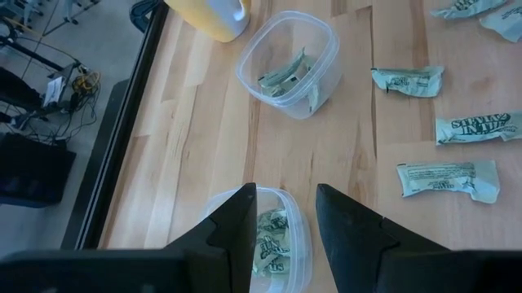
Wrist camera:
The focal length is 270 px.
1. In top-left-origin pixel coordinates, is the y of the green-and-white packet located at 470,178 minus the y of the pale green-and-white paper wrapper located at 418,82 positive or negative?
positive
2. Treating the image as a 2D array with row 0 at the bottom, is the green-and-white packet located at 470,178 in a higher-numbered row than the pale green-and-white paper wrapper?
no
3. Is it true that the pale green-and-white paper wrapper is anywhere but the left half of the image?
yes
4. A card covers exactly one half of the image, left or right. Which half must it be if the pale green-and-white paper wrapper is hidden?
right
